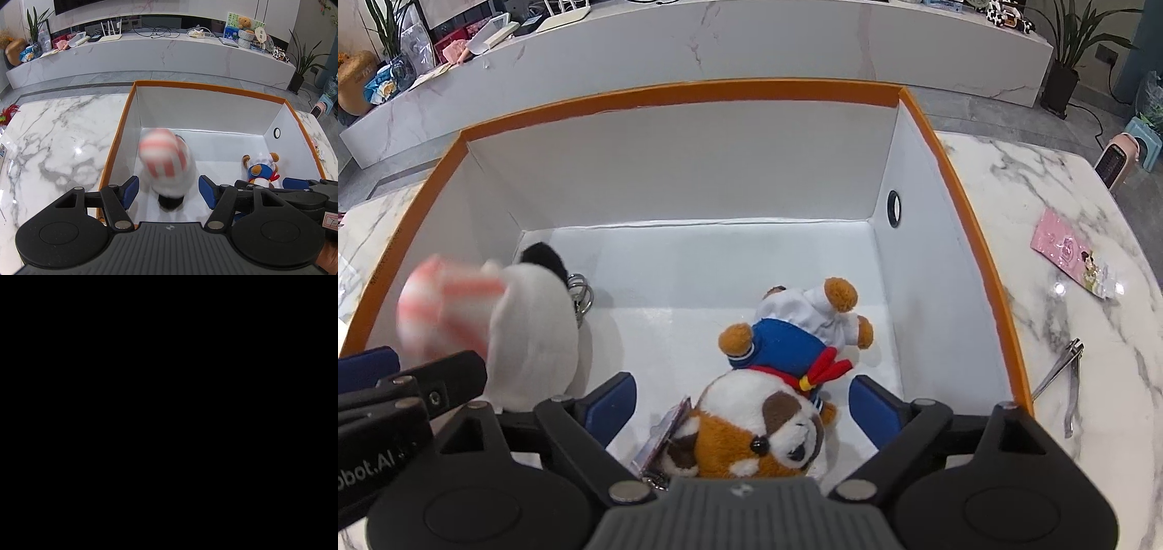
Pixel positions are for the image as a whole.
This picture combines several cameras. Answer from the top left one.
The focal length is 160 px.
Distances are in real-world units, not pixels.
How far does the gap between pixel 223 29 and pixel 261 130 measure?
54.40 inches

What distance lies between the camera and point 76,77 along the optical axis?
1256 millimetres

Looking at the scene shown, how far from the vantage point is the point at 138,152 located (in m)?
0.290

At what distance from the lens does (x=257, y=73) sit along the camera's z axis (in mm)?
1214

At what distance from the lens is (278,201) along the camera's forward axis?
71 mm

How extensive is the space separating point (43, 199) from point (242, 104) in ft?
1.381

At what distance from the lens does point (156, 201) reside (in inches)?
9.26

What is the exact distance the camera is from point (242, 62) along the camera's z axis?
3.808 ft

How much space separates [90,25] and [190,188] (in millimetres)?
1692

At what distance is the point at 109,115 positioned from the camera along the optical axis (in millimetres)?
354

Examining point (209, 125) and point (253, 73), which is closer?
point (209, 125)

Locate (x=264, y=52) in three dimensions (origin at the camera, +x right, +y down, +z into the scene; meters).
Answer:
(0.897, -0.838, 1.116)

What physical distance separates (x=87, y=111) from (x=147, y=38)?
3.319 feet

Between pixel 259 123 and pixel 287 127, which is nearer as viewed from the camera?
pixel 287 127

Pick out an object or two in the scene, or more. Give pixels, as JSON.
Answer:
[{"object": "striped toy", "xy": [166, 161]}]

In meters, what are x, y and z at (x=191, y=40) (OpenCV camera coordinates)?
(0.177, -0.802, 1.069)

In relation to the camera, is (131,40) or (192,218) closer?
(192,218)

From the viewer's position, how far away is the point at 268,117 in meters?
0.281
